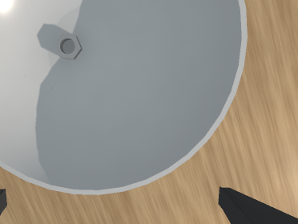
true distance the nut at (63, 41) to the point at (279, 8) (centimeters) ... 15.7
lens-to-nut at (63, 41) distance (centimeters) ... 16.3
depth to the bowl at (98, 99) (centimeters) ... 17.9
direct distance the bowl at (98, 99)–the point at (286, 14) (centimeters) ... 14.9
